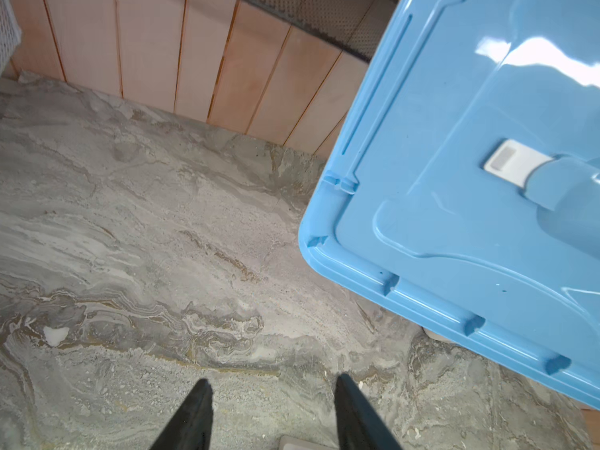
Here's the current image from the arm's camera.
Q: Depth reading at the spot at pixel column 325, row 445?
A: Approx. 0.34 m
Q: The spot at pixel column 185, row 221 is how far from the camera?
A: Approx. 0.35 m
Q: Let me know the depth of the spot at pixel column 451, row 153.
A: Approx. 0.16 m
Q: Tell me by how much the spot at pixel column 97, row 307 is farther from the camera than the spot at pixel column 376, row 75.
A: Approx. 0.12 m
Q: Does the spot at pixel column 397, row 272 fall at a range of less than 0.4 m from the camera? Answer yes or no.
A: Yes
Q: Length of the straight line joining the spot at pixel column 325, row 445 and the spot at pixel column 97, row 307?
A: Approx. 0.32 m
